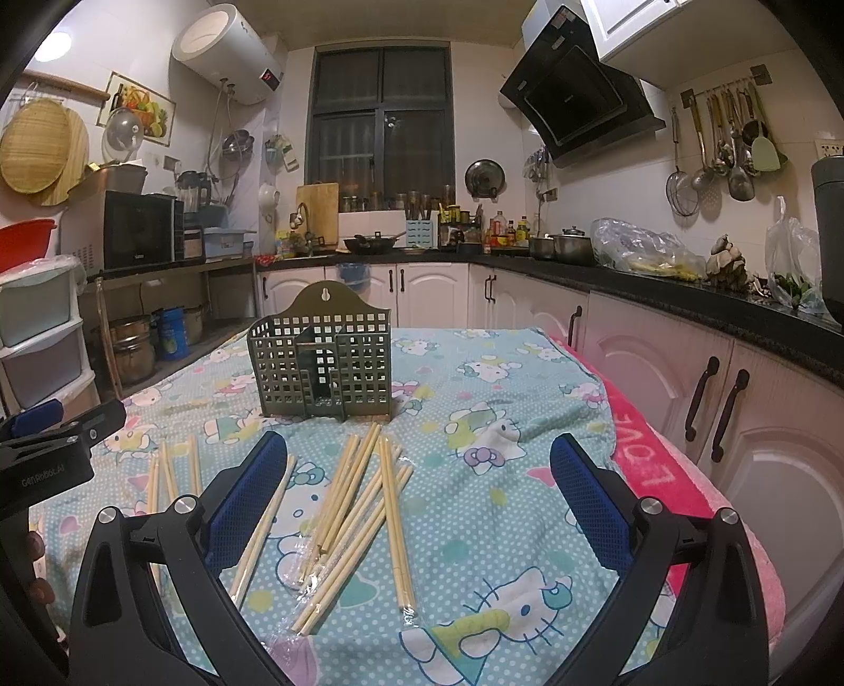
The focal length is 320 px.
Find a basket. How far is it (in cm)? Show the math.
Position in the image: (320, 355)
Edge pixels: (318, 282), (319, 416)
Apparent size = sqrt((319 - 318)**2 + (416 - 282)**2) = 134 px
Actual size ~ 17.5 cm
Depth = focal length * actual size / apparent size = 320 * 17.5 / 134 = 41.8 cm
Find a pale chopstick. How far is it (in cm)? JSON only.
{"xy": [241, 575], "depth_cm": 15.8}
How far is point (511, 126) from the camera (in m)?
2.017
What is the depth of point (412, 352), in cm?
63.1
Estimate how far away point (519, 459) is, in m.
0.301
